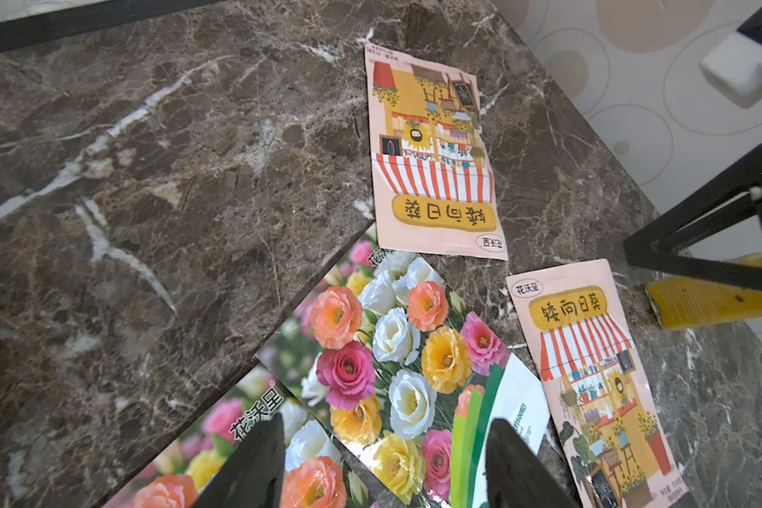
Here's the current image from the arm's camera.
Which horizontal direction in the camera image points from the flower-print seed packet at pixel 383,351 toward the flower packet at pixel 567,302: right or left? right
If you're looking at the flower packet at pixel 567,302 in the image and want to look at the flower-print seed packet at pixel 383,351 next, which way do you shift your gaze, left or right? left
